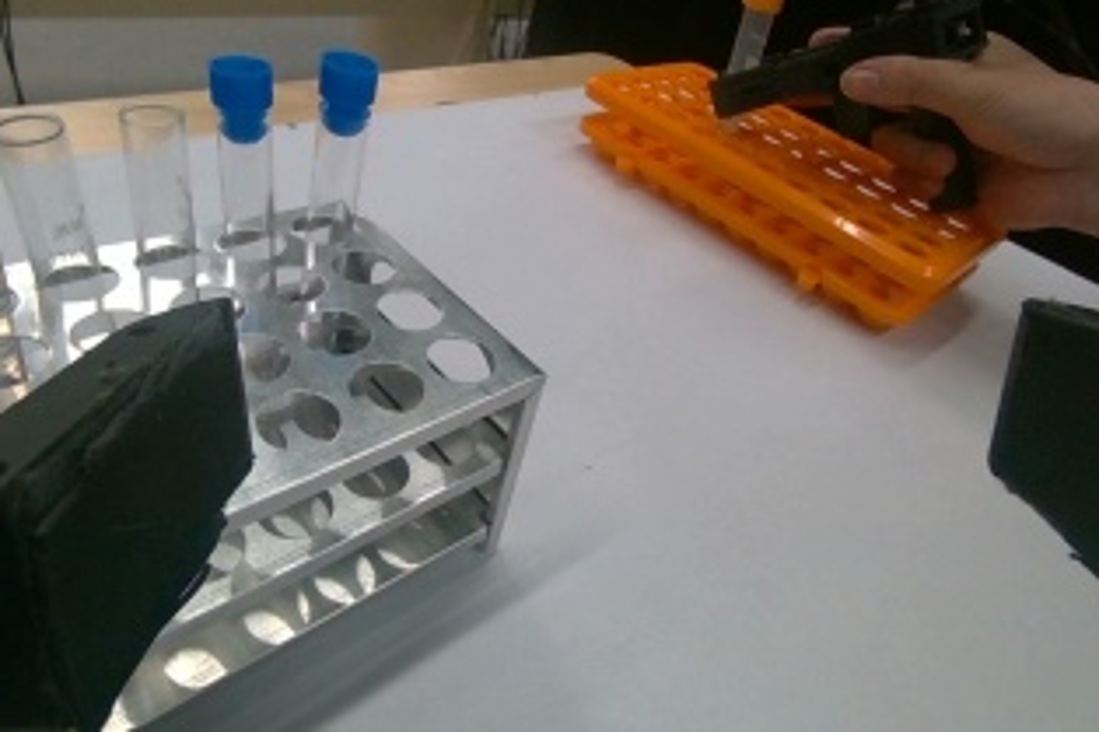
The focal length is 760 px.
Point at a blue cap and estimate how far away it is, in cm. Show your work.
Position in the image: (236, 71)
Opposite edges: (241, 57), (241, 141)
Size in the image = 141 − 57 = 84 px
Real size ≈ 2.1 cm
Depth = focal length × real size / size in the image = 760 × 2.1 / 84 = 19.0 cm
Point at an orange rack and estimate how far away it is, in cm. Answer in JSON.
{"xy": [799, 194], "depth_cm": 41.3}
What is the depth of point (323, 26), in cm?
168.4
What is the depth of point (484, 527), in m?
0.234
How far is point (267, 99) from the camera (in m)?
0.198
